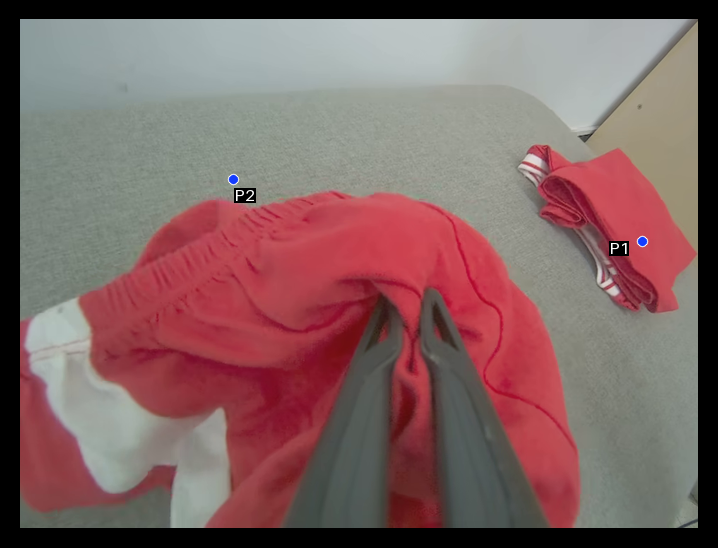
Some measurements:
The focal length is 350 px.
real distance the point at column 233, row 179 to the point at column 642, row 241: 0.354 meters.
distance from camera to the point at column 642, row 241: 0.285 meters.
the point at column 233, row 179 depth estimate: 0.242 meters.
